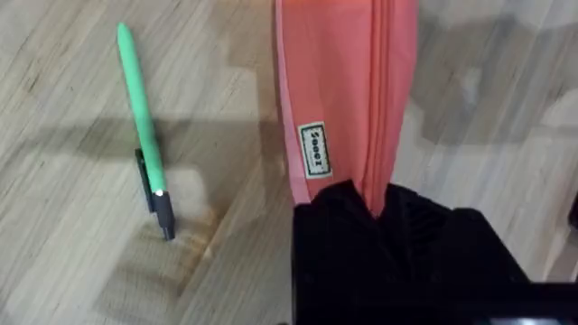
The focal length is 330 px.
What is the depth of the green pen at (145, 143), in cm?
21.7
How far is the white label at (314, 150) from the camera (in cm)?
21.4
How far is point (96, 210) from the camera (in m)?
0.214
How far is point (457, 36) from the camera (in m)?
0.305
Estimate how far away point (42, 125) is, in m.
0.206
